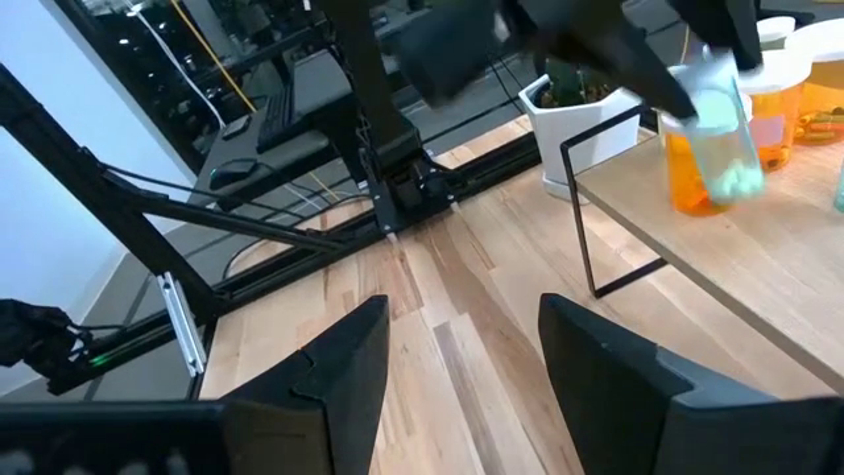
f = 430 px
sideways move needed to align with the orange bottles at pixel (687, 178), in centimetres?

Right: 15.0 cm

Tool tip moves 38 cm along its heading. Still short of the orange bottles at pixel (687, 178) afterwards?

No

